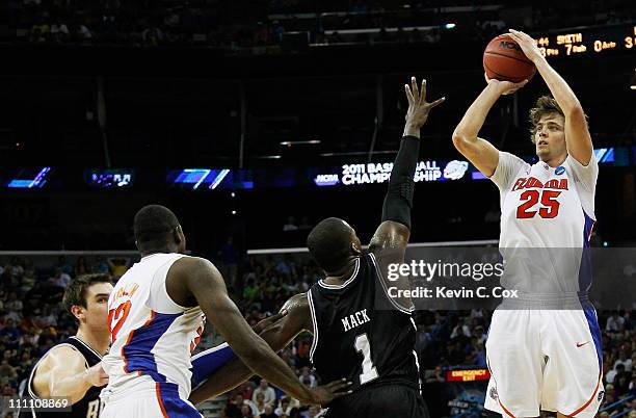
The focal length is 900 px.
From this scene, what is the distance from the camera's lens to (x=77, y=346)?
566 centimetres

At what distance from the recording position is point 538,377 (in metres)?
4.89

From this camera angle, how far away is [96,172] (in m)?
21.8

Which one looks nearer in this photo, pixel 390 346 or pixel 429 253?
pixel 390 346

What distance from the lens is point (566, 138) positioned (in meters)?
5.05

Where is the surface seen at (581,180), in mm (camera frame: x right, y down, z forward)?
(1517, -165, 5176)

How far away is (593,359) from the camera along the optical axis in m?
4.89

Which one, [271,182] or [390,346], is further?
[271,182]

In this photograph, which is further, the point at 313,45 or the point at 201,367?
the point at 313,45

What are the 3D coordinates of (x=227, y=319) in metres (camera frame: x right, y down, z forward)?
(-0.41, 0.50, 4.07)

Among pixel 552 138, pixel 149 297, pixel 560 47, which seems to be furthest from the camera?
pixel 560 47

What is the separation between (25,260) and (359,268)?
17.8 m

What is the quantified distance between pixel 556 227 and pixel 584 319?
1.75 ft

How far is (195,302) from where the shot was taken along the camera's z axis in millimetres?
4352

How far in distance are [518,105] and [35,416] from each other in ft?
62.8

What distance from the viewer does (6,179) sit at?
21297 millimetres

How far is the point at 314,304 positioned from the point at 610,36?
57.1 feet

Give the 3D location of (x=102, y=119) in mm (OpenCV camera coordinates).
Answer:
(-5455, -2274, 22734)

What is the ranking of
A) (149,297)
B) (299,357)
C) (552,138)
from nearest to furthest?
1. (149,297)
2. (552,138)
3. (299,357)

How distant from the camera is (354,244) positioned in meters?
4.56

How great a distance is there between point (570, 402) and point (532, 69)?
1964 millimetres

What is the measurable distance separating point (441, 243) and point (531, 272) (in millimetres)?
16816

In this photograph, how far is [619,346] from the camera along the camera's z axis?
16359mm
